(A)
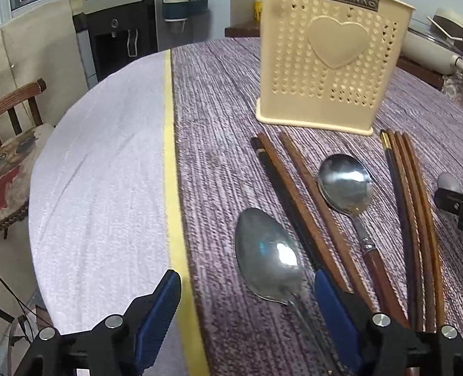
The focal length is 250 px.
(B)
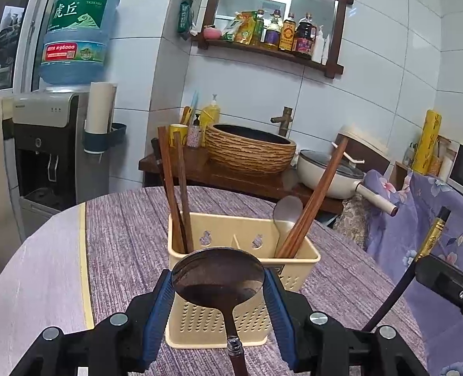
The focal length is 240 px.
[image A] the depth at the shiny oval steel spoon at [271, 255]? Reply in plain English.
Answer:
The z-distance from the camera to the shiny oval steel spoon at [271, 255] is 126 millimetres.
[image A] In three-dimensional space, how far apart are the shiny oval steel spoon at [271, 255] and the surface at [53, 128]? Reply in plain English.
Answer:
The real-world distance between the shiny oval steel spoon at [271, 255] and the surface at [53, 128] is approximately 667 millimetres.
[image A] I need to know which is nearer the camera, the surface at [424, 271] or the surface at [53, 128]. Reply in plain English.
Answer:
Out of the surface at [424, 271] and the surface at [53, 128], closest to the camera is the surface at [424, 271].
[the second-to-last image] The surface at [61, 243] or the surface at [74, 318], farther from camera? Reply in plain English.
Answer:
Seen from the camera, of the surface at [61, 243] and the surface at [74, 318] the further one is the surface at [61, 243].
